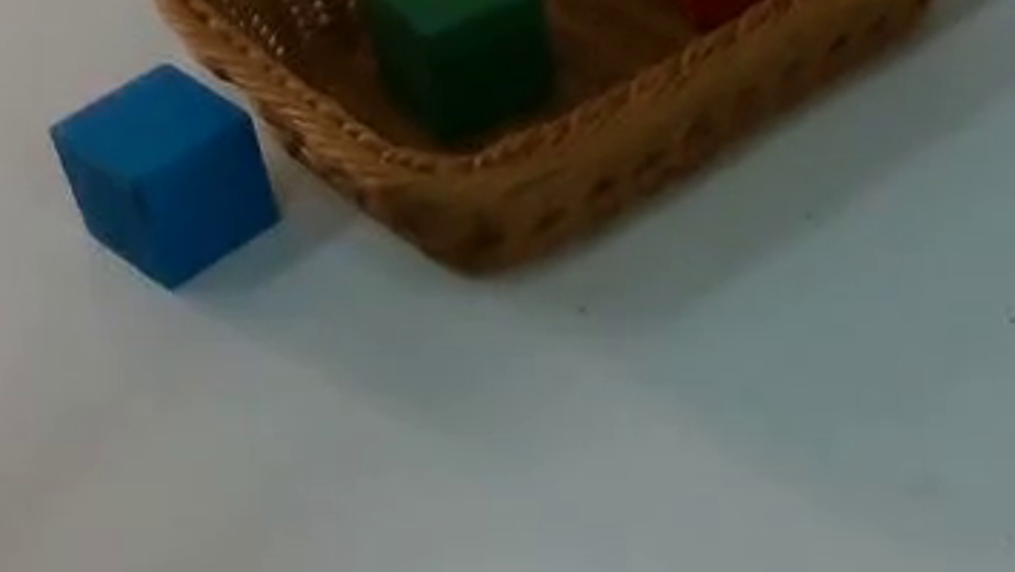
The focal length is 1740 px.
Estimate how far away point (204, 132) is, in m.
0.59
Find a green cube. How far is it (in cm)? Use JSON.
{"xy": [453, 15], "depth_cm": 61.4}
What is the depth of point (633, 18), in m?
0.70
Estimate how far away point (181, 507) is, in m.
0.54
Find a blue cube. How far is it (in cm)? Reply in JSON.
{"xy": [161, 158], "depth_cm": 58.6}
